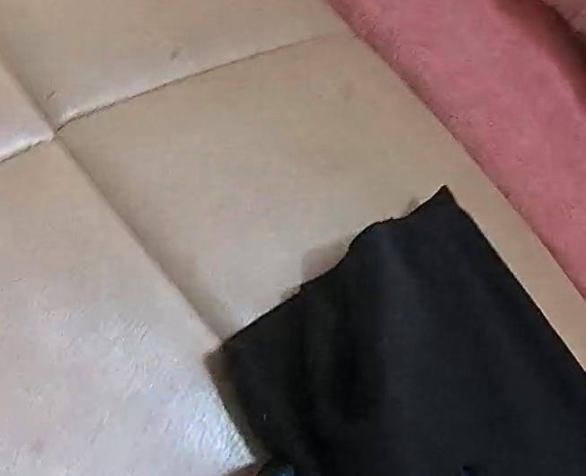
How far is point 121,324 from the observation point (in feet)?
0.609

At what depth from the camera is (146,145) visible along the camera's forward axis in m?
0.229

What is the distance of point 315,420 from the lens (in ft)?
0.560

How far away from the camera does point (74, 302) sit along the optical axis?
0.597ft

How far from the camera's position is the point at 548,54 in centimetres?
33.9

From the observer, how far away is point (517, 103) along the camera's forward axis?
0.336 meters

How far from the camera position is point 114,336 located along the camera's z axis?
182 mm

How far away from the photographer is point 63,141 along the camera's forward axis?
0.213 meters

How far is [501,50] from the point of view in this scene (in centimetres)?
34.1
